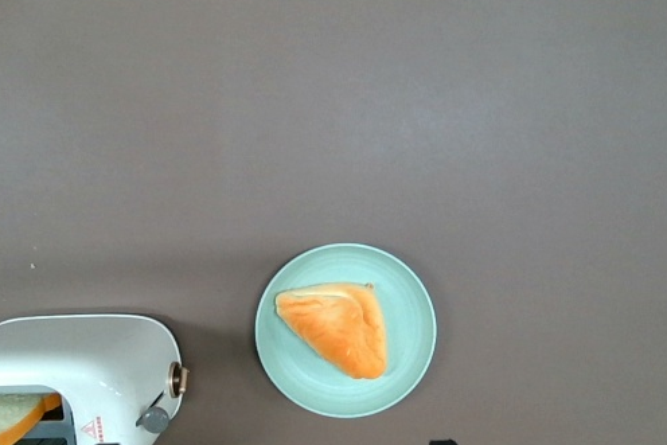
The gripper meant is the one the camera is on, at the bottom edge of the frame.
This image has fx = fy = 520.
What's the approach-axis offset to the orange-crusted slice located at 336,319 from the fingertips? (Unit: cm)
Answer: 39.1cm
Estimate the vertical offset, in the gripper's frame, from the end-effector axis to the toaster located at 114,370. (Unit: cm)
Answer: Down: 8.4cm
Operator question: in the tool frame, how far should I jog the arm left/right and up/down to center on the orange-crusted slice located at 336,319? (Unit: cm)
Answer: Right: 3.2cm / down: 5.9cm
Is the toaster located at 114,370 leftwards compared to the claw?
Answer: Yes
